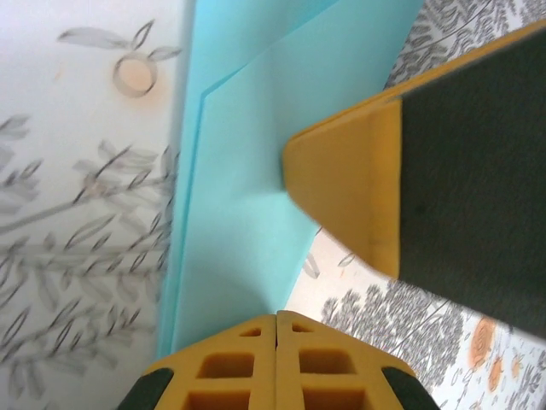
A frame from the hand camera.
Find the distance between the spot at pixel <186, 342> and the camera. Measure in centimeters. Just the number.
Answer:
8.1
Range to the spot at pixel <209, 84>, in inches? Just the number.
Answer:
3.1
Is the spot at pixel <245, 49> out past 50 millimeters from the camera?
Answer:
yes
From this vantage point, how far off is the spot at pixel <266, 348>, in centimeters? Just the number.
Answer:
7.1
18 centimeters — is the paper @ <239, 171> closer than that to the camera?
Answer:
yes
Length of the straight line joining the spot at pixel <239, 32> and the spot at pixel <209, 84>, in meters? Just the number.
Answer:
0.016
